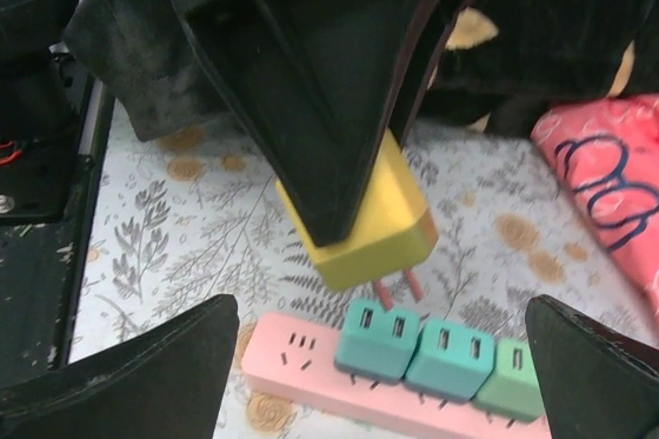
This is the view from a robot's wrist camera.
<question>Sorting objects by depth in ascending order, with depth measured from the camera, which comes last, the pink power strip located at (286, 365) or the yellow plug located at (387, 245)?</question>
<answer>the pink power strip</answer>
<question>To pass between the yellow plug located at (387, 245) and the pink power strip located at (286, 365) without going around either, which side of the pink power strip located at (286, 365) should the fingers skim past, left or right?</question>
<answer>right</answer>
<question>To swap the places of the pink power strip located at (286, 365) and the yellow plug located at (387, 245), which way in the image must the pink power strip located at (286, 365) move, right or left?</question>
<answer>right</answer>
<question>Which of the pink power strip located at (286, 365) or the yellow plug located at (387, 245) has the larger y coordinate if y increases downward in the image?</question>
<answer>the pink power strip</answer>
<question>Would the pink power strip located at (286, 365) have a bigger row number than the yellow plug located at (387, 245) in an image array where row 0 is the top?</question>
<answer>yes</answer>
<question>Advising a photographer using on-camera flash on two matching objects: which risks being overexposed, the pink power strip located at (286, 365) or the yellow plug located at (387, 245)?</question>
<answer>the yellow plug</answer>
